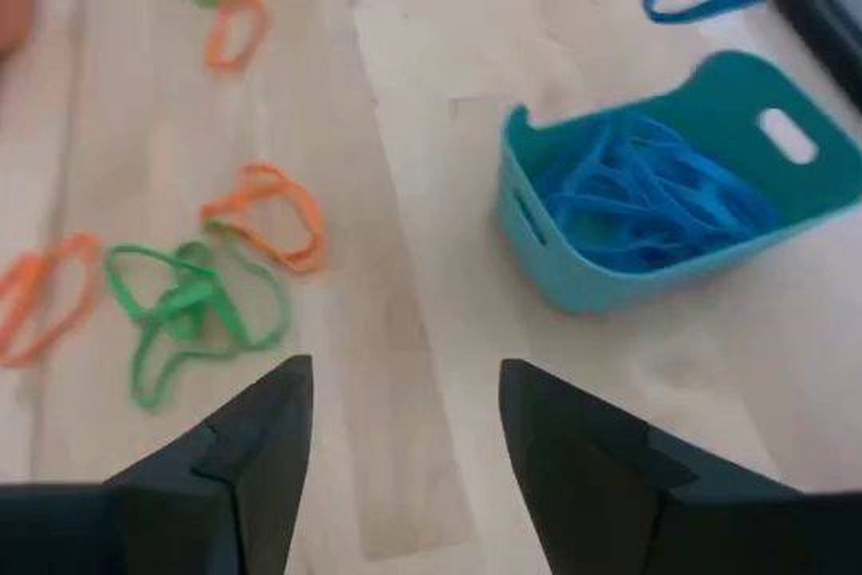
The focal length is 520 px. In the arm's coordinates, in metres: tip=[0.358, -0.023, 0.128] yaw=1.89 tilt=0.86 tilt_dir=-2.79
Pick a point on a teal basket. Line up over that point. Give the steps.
Teal basket: pixel (738, 87)
Going straight down, the gripper lands at: (392, 478)
Offset right in the picture: about 0.184 m
Offset up in the picture: about 0.185 m
Picture right, in the arm's axes = (cos(yaw), sin(yaw)) = (cos(1.89), sin(1.89)) = (-0.314, 0.949)
Picture up, in the arm's axes = (-sin(yaw), cos(yaw)) = (-0.949, -0.314)
Move = offset right * picture right + offset up * picture up = 0.184 * (-0.314, 0.949) + 0.185 * (-0.949, -0.314) = (-0.233, 0.117) m
Target = tip + move = (0.358, -0.023) + (-0.233, 0.117) = (0.125, 0.094) m
Length of the move = sqrt((-0.233)^2 + 0.117^2) = 0.261 m
Lined up to begin with (within 0.02 m)? 0.261 >= 0.02, so no
